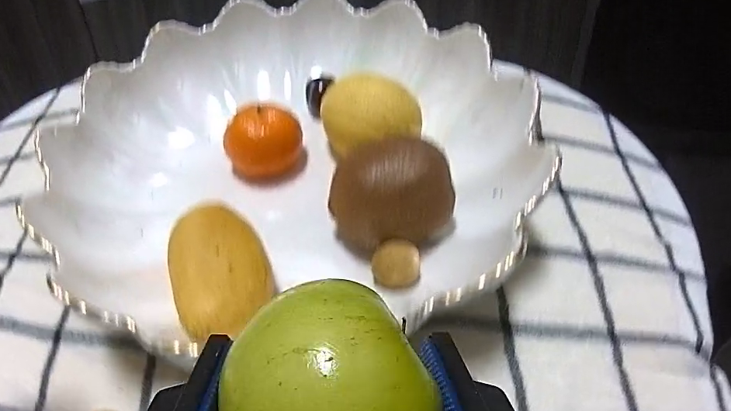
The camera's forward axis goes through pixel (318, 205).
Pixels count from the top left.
1. Determine the vector, in centimetres, from the camera's origin to the green apple, with components along x right, y down, z forward.
(0.0, 3.2, 8.1)
2. so where's the kiwi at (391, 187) relative to the camera? x, y, z please, in centimetres, axes x right, y down, z forward.
(3.0, -1.5, 22.4)
